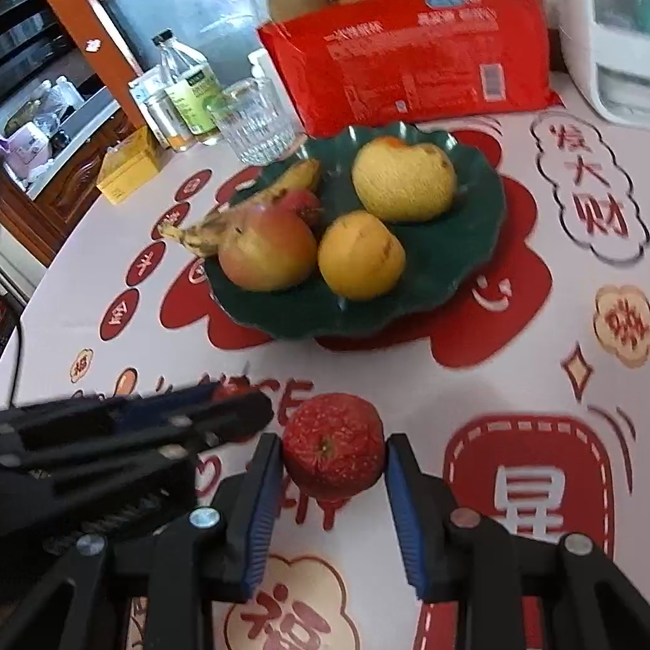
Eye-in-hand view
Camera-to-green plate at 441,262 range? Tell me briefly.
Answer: 9.4 inches, roughly.
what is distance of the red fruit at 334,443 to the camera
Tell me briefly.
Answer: 4.2 inches or so.
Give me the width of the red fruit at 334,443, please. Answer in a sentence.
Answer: I'd estimate 1.2 inches.
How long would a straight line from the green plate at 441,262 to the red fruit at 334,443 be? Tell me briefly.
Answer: Looks like 6.7 inches.
